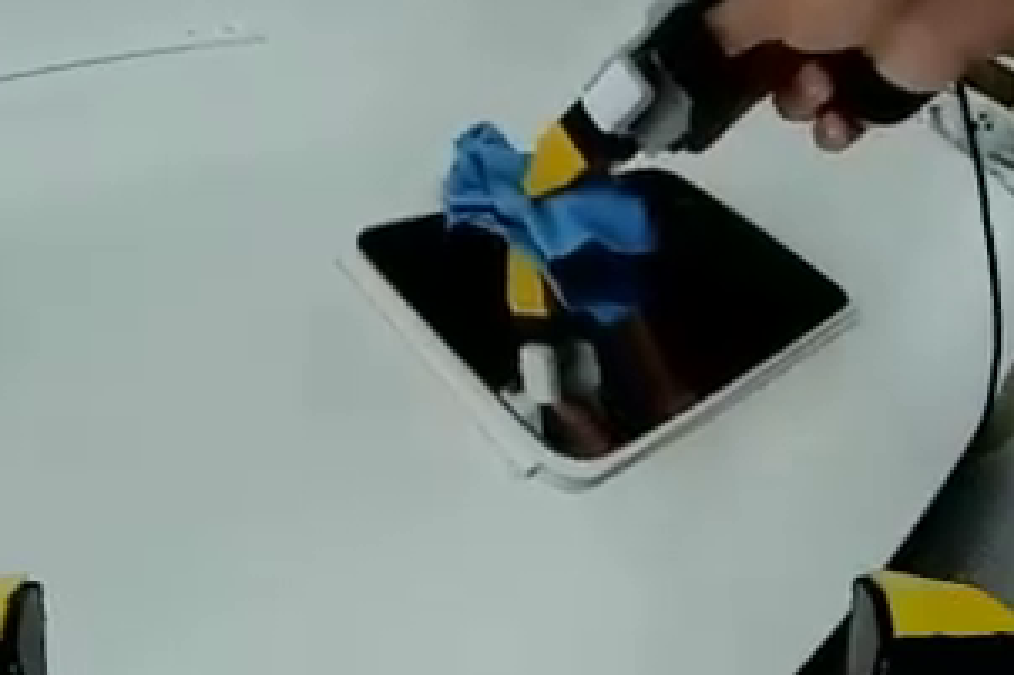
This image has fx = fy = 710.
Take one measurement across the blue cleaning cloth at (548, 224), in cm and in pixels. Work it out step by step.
Actual size ≈ 10.3 cm
Edge pixels: (447, 178), (621, 258)
Size in pixels = √((621 − 447)² + (258 − 178)²) = 192 px
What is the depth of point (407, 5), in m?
0.752
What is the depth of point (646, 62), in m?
0.281
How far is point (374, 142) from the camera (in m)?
0.455
